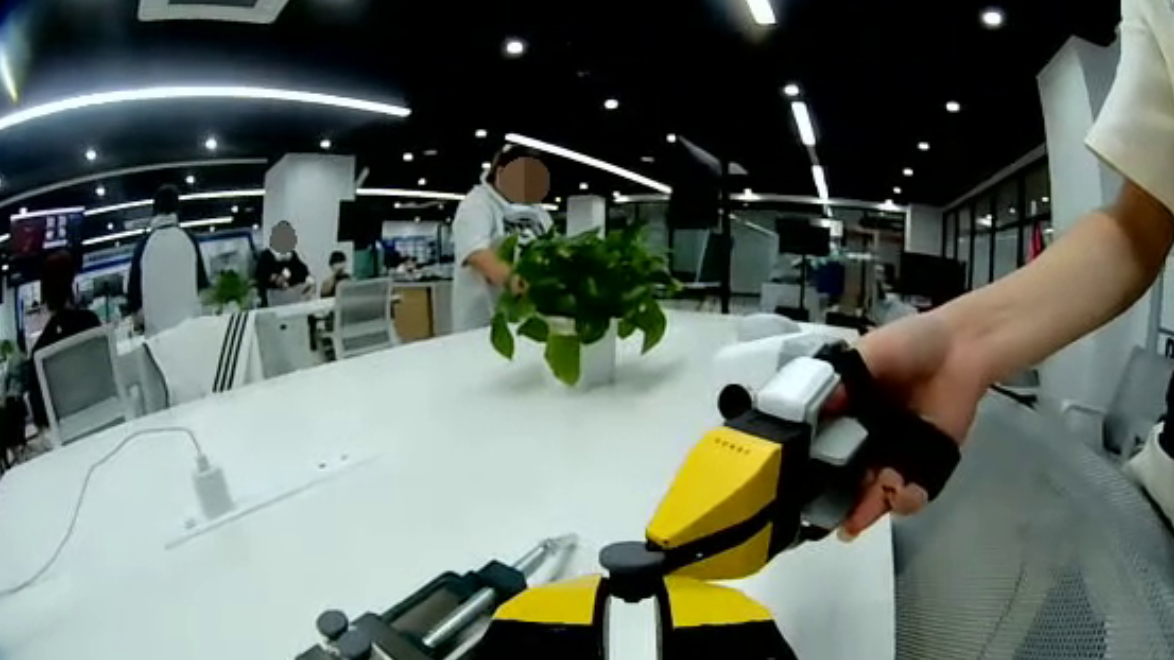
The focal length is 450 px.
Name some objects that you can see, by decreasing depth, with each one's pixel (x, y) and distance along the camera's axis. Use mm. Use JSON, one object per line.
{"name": "black computer monitor", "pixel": [797, 236], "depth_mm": 4666}
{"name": "black computer monitor", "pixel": [361, 221], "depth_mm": 3571}
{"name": "gray mesh office chair", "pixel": [364, 308], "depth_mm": 2790}
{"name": "black computer monitor", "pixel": [937, 279], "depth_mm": 2533}
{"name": "gray mesh office chair", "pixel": [283, 342], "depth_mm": 928}
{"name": "green potted plant", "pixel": [578, 296], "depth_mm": 730}

